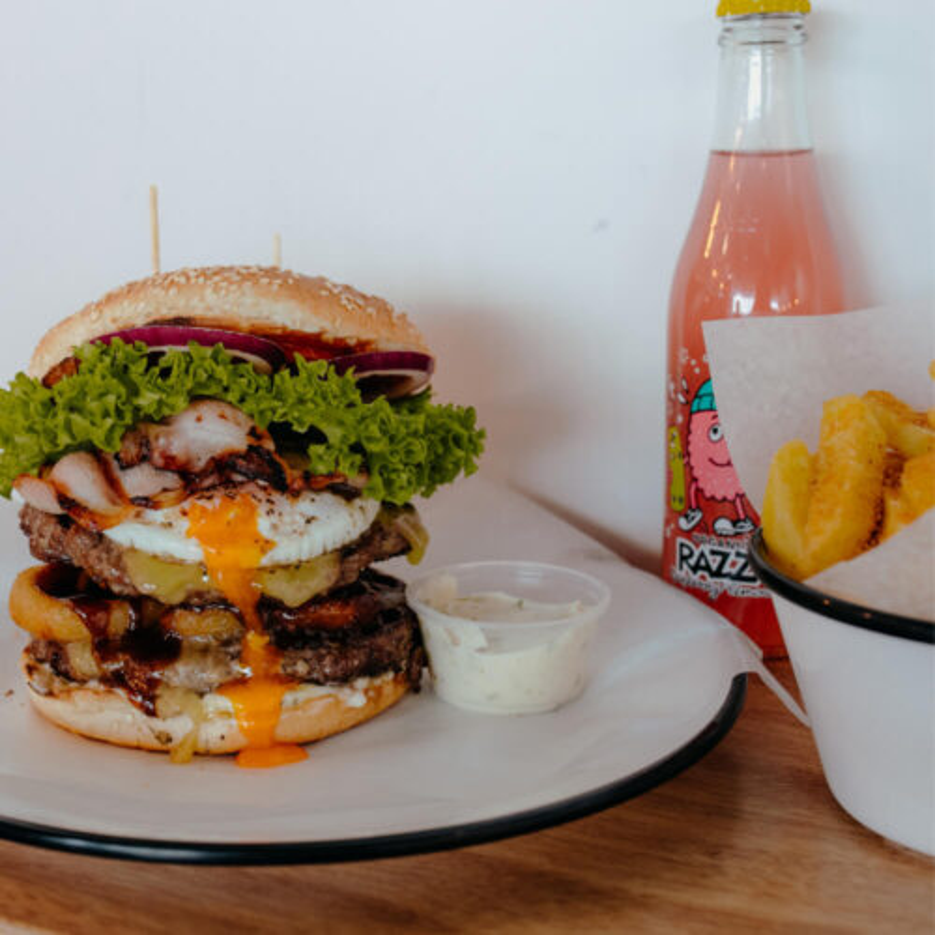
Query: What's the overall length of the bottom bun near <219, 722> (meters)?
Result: About 0.109 meters.
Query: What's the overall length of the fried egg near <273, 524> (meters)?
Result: About 0.081 meters.
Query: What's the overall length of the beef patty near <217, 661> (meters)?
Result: About 0.118 meters.
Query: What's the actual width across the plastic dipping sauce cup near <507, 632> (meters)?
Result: About 0.053 meters.
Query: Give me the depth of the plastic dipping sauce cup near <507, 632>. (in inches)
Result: About 22.3 inches.
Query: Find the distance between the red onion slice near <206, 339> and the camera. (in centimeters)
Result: About 55.1 centimeters.
